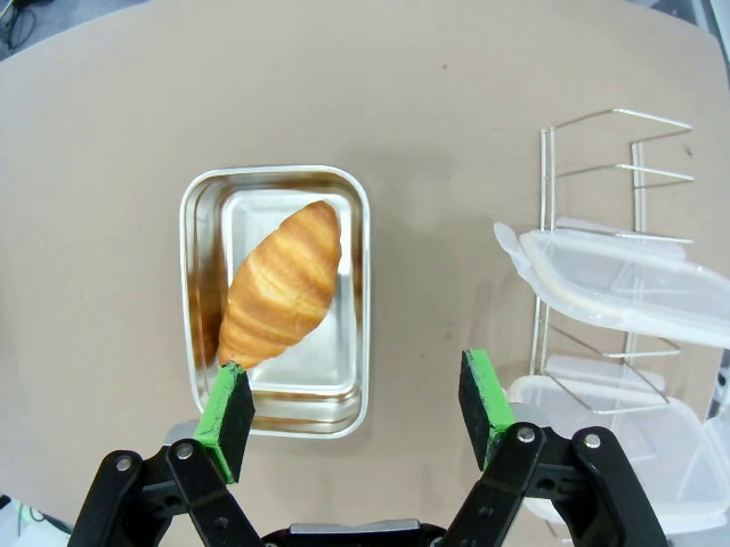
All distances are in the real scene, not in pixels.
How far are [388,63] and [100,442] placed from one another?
46.5 cm

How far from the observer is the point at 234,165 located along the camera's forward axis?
1.039 ft

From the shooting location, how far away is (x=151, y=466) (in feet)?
0.293

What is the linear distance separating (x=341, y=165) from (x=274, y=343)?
0.143 m

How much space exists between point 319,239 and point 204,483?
20.4 centimetres

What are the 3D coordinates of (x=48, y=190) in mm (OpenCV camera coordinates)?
(-337, -94, 335)

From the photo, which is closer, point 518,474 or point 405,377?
point 518,474

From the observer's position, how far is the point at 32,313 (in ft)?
1.147

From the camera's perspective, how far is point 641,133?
11.44 inches

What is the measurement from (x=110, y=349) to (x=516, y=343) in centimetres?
36.9

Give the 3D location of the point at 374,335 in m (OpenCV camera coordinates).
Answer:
(0.004, 0.043, 0.324)

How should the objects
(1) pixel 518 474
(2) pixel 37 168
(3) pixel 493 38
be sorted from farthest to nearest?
(2) pixel 37 168 > (3) pixel 493 38 > (1) pixel 518 474

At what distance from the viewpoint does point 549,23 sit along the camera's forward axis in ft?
0.940

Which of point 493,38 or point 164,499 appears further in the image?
point 493,38

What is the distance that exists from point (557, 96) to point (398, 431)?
309 millimetres

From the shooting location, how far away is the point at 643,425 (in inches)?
12.17

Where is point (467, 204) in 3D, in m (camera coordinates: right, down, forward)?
(0.075, -0.058, 0.308)

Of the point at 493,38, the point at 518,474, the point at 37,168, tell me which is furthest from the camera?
the point at 37,168

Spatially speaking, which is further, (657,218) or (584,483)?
(657,218)

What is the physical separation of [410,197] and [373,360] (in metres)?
0.131

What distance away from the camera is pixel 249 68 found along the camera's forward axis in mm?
308

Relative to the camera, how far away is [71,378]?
351mm

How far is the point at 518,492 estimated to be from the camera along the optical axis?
7.5 centimetres
